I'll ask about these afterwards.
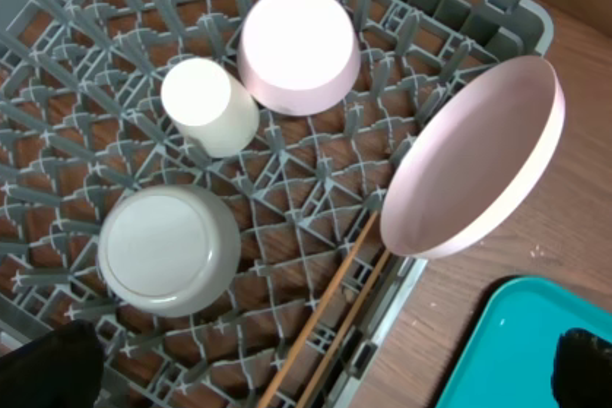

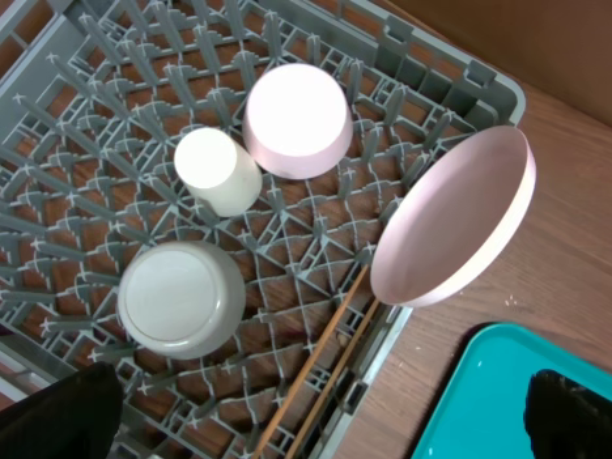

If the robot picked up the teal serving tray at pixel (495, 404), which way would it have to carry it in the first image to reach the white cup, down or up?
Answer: Up.
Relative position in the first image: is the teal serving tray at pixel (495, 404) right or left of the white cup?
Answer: Right.
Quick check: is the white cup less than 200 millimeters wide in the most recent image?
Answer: Yes.
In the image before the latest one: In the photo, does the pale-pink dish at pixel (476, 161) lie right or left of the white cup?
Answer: Right.
